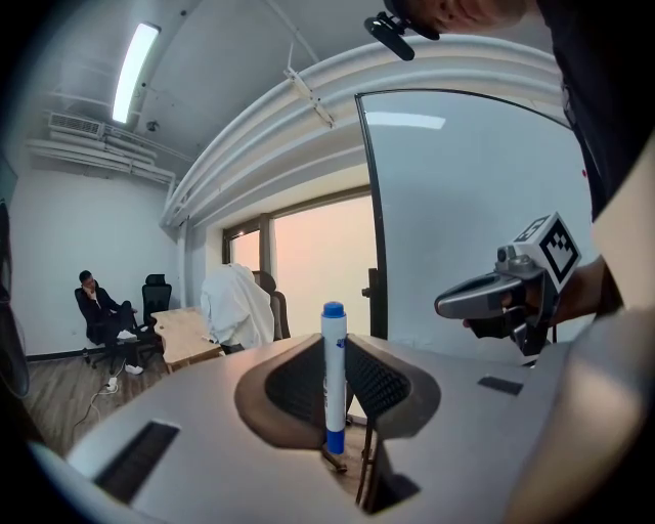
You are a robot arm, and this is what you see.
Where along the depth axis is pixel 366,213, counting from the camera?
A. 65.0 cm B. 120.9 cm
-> B.
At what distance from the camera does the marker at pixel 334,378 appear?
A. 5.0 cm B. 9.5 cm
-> B.
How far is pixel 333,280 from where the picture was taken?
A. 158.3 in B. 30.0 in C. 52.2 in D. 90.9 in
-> C.
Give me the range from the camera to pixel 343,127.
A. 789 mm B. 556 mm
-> A.
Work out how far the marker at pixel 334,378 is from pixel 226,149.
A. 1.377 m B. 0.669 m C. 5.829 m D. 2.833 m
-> A.
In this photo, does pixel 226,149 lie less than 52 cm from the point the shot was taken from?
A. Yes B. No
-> B.
